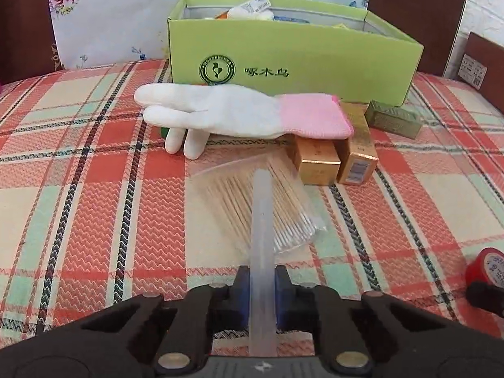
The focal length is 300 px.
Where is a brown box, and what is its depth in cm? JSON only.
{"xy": [358, 154], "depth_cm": 21.5}
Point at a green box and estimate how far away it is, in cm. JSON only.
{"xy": [364, 62], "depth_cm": 29.3}
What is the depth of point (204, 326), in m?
0.07
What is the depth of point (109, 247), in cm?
17.7
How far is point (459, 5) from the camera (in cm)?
38.7
